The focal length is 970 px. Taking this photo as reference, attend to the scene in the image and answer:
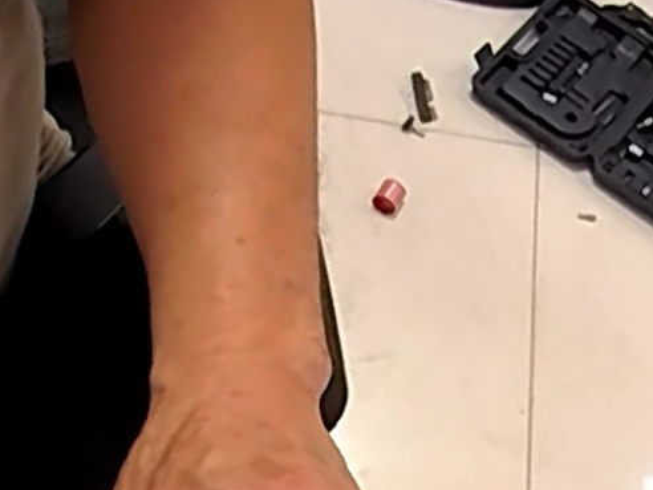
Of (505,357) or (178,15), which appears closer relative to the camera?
(178,15)

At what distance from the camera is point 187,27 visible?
1.149ft

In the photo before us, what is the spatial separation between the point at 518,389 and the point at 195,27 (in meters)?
0.807

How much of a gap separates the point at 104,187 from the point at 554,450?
66.8 cm

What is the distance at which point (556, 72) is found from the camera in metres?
1.299

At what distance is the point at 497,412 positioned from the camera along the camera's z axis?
1062 mm

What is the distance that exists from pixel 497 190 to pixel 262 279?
914 millimetres

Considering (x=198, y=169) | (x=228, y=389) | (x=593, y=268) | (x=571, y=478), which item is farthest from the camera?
(x=593, y=268)

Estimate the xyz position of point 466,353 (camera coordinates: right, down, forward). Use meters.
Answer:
(0.162, 0.126, 1.110)

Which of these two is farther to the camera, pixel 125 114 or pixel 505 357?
pixel 505 357

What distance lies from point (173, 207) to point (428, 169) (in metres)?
0.912

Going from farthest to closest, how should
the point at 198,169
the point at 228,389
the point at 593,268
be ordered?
the point at 593,268 > the point at 198,169 > the point at 228,389

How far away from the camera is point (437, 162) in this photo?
48.70 inches

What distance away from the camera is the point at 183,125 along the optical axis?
347 millimetres

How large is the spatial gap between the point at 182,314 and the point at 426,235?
0.878 meters

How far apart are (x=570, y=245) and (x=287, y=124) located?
872 mm

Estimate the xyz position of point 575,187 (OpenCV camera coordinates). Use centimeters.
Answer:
(31.9, -7.3, 122.0)

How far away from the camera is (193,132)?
34.6cm

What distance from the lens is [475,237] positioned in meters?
1.181

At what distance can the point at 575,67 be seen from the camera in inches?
51.46

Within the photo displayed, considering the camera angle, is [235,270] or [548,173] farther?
[548,173]

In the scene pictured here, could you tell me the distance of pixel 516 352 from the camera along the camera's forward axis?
1101 mm

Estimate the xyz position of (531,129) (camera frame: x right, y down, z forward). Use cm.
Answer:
(26.7, -15.1, 124.8)
